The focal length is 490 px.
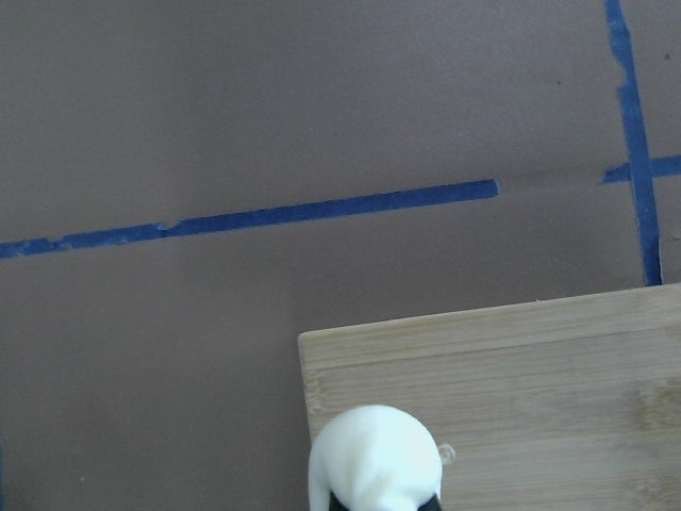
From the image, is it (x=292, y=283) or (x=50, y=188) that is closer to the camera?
(x=292, y=283)

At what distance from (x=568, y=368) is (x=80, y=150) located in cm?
31.5

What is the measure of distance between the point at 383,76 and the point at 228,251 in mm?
138

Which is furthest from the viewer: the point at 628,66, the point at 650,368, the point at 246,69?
the point at 246,69

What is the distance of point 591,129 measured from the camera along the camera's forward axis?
0.264 meters

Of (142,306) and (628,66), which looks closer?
(628,66)

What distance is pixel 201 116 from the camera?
30.3 centimetres

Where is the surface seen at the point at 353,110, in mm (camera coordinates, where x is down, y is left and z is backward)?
(-84, -7, -287)

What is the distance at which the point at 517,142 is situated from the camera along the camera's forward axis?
0.887 feet

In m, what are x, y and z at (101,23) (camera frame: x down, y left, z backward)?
(-0.150, 0.157, -0.320)

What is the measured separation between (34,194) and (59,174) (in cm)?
2.2

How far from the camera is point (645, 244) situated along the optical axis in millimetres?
256

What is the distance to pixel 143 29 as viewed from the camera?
314 millimetres

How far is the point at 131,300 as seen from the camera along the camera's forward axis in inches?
11.97

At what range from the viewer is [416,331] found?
25.6 centimetres

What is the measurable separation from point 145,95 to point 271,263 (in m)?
0.136

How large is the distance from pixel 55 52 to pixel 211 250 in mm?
174

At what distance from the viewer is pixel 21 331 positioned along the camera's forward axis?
31.6 centimetres

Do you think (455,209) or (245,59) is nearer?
(455,209)

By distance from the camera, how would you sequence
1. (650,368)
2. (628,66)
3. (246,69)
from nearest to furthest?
(650,368), (628,66), (246,69)

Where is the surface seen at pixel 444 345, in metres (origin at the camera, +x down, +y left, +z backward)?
(0.047, -0.053, -0.254)

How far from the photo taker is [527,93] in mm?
271

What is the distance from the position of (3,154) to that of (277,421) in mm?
252
